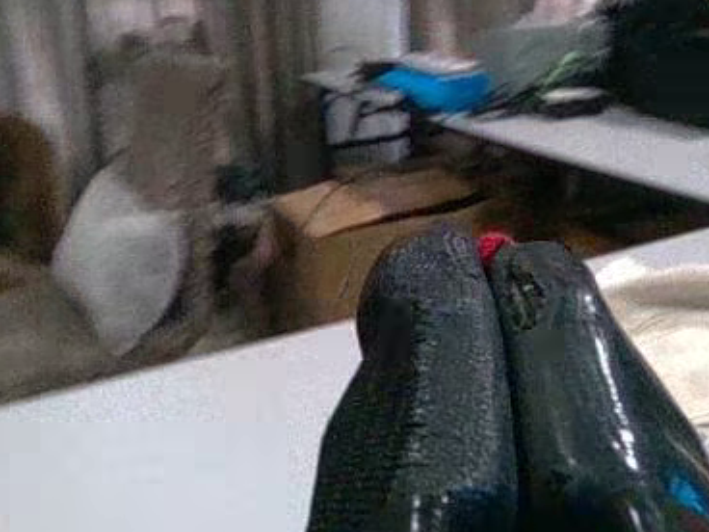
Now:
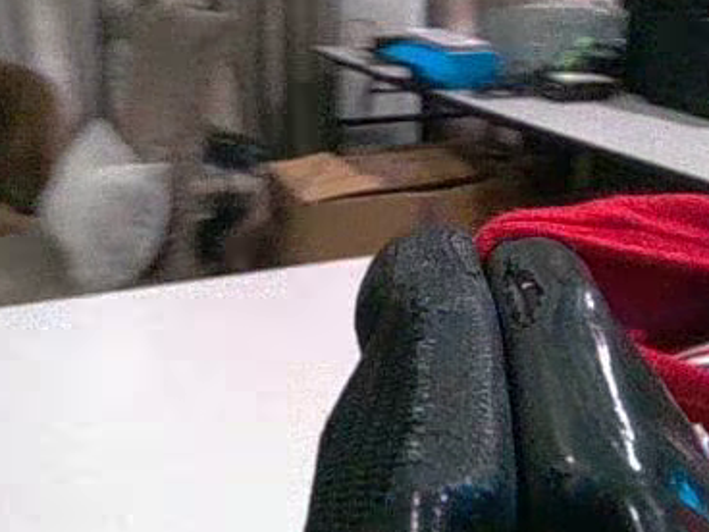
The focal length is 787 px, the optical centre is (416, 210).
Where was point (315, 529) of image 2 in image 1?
on the gripper
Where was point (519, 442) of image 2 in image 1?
on the gripper
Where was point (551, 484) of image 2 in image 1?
on the gripper
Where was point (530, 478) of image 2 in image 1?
on the gripper
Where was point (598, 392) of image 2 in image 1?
on the gripper
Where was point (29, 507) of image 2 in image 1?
out of view
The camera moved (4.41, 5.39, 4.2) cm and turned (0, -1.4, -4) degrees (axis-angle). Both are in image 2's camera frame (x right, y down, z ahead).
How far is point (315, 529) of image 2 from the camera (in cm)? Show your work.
Match in image 1: it moves with the camera, so can't triangulate
Estimated depth ≈ 6.2 cm
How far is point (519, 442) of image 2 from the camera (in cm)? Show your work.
Match in image 1: it moves with the camera, so can't triangulate
Estimated depth ≈ 6.5 cm
